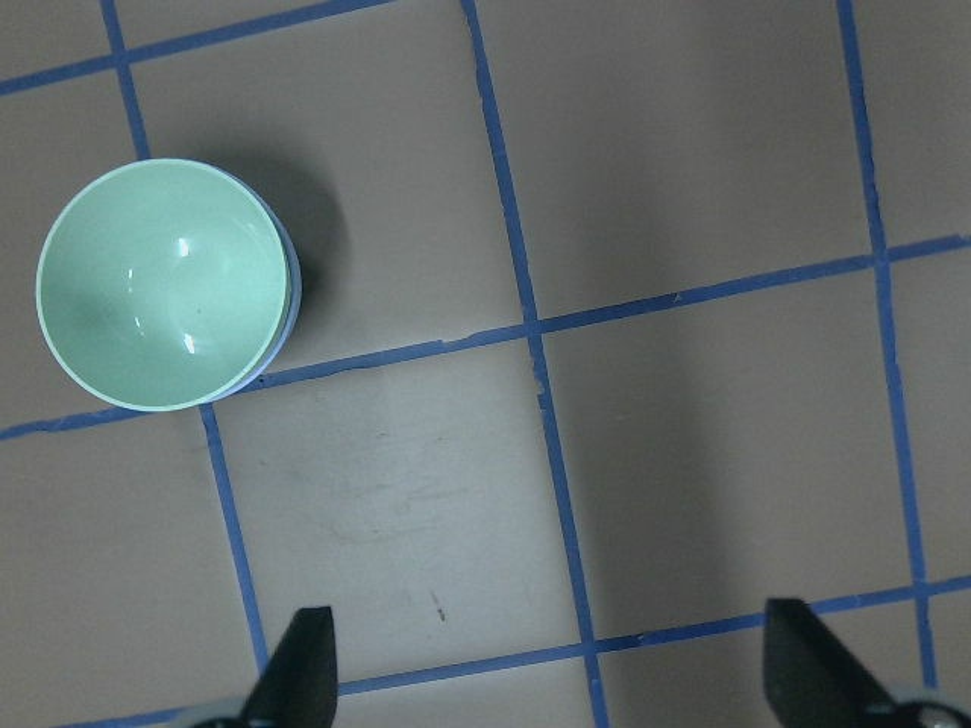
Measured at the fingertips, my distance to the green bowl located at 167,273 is 41.4 centimeters.
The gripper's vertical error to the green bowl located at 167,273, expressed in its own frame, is 8.4 centimeters up.
